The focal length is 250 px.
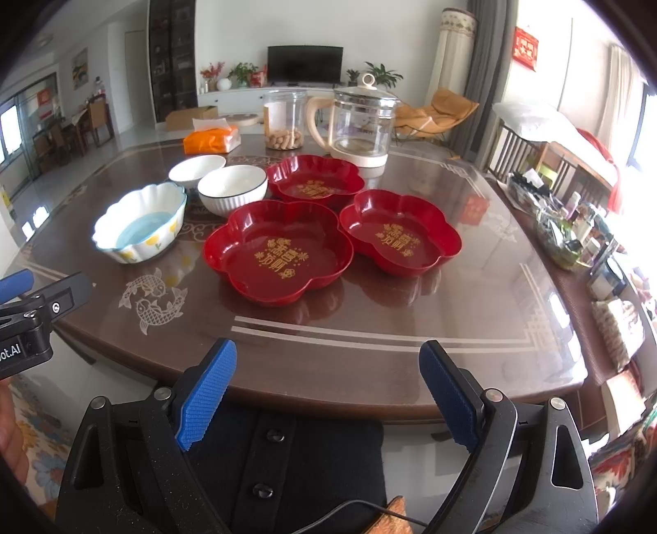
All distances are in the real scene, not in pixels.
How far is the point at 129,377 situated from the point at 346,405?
0.884 ft

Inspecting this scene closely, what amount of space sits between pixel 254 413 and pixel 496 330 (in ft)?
1.008

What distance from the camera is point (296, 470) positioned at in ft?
0.581

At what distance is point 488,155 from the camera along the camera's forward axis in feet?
6.256

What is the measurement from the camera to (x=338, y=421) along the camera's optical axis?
222 mm

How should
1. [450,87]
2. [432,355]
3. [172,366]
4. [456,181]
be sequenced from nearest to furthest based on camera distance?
[432,355] → [172,366] → [456,181] → [450,87]

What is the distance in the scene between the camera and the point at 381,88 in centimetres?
222.4

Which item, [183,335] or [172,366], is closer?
[172,366]

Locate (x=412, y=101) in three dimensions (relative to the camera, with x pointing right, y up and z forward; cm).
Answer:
(100.4, 196.4, 231.8)

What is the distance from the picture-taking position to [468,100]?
153.3 cm

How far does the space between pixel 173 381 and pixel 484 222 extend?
58.6 centimetres

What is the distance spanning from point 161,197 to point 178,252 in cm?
13.6

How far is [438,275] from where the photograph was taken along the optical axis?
0.331 m

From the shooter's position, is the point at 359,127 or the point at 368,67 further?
the point at 368,67

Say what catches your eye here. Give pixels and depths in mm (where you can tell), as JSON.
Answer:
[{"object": "smaller white bowl", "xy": [197, 169], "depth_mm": 430}, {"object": "largest", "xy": [279, 253], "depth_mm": 329}, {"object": "cluttered side shelf", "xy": [575, 230]}]

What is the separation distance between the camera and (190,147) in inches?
21.95

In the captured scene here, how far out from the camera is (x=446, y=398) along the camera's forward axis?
0.078 metres

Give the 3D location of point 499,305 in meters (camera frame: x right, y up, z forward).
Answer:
(0.251, -0.048, 0.301)
